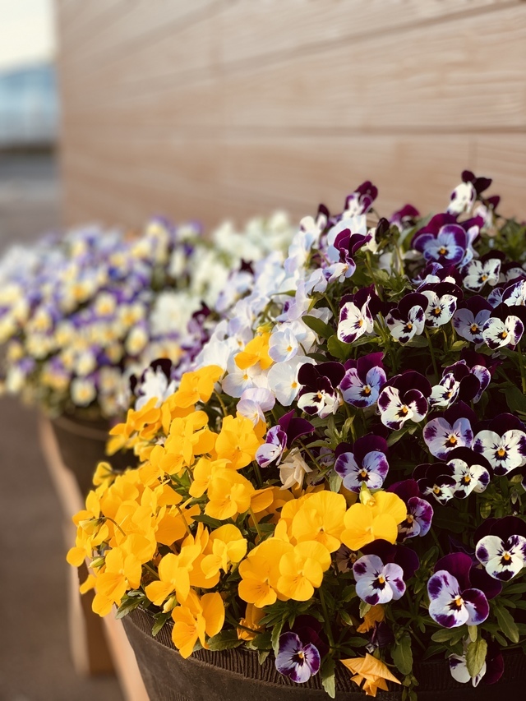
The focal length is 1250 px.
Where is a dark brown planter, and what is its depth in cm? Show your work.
Position in the image: (85, 448)
Endpoints: (62, 415), (96, 466)
Span in the image = √((96 − 62)² + (466 − 415)²) = 61 px
Actual span ≈ 6.9 cm
Depth = focal length × actual span / span in the image = 1250 × 6.9 / 61 = 141.4 cm
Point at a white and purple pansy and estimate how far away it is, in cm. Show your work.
Position in the image: (455, 593)
Endpoints: (445, 555), (463, 624)
Span in the image = √((463 − 445)² + (624 − 555)²) = 71 px
Actual span ≈ 3.7 cm
Depth = focal length × actual span / span in the image = 1250 × 3.7 / 71 = 65.1 cm
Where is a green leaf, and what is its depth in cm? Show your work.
Position in the image: (403, 654)
Endpoints: (403, 634), (403, 674)
Span in the image = 674 − 634 = 40 px
Actual span ≈ 2.1 cm
Depth = focal length × actual span / span in the image = 1250 × 2.1 / 40 = 65.6 cm
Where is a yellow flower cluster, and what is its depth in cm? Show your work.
Position in the image: (210, 494)
Endpoints: (87, 501), (393, 541)
Span in the image = √((393 − 87)² + (541 − 501)²) = 309 px
Actual span ≈ 17.5 cm
Depth = focal length × actual span / span in the image = 1250 × 17.5 / 309 = 70.8 cm
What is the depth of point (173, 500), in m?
0.727
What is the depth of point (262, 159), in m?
1.856
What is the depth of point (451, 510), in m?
0.707
